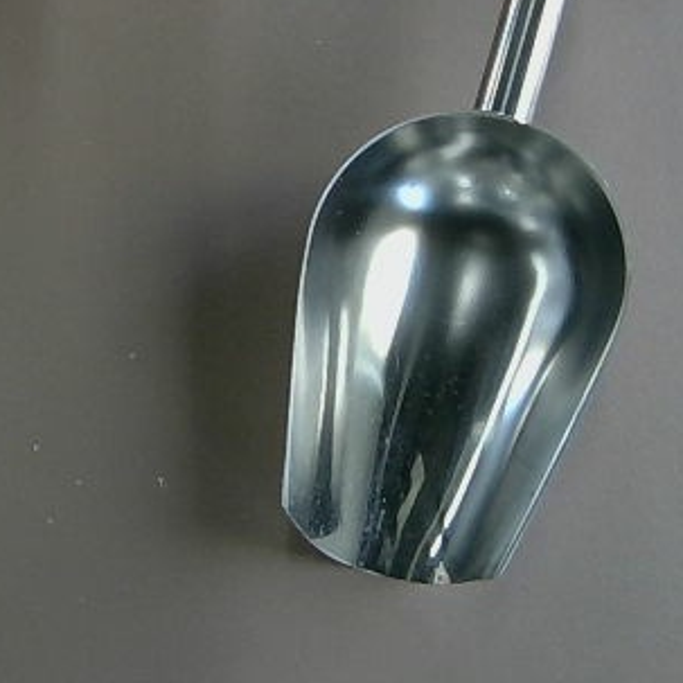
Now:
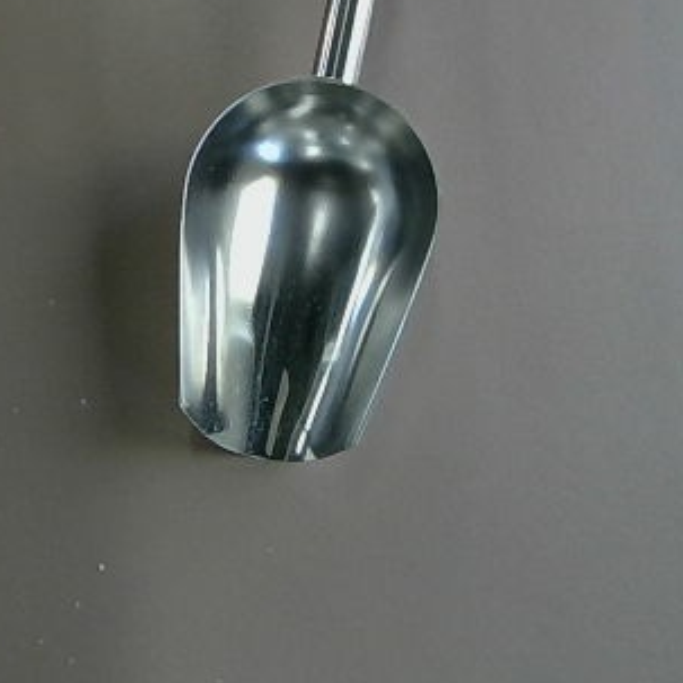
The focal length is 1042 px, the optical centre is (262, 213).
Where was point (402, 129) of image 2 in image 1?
[582, 184]
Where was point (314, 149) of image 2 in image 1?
[468, 198]
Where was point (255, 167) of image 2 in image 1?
[394, 215]
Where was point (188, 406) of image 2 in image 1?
[291, 503]
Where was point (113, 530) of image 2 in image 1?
[186, 643]
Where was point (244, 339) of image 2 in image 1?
[365, 423]
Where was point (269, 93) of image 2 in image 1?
[420, 127]
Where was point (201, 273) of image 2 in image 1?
[320, 339]
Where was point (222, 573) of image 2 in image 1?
out of view
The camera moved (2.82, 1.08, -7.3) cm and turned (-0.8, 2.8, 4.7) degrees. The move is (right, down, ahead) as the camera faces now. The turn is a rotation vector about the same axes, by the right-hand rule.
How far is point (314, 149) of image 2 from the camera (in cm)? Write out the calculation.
Match in image 1: (468, 198)
Lens distortion: small
Corrected for the turn = (468, 198) rotated by (0.8, -2.8, -4.7) degrees = (413, 169)
Shift in x = 413 − 314 = 99 px
Pixels from centre = 413 − 262 = 151 px
Depth = (focal length × move right − pixels from centre × move ahead) ÷ shift = (1042 × 2.82 − 151 × (-7.3)) ÷ 99 = (2938.44 − (-1102.3)) ÷ 99 = 4040.74 ÷ 99 = 40.8 cm
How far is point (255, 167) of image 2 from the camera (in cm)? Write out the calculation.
Match in image 1: (394, 215)
Lens distortion: small
Corrected for the turn = (394, 215) rotated by (0.8, -2.8, -4.7) degrees = (342, 192)
Shift in x = 342 − 255 = 87 px
Pixels from centre = 342 − 262 = 80 px
Depth = (focal length × move right − pixels from centre × move ahead) ÷ shift = (1042 × 2.82 − 80 × (-7.3)) ÷ 87 = (2938.44 − (-584)) ÷ 87 = 3522.44 ÷ 87 = 40.5 cm
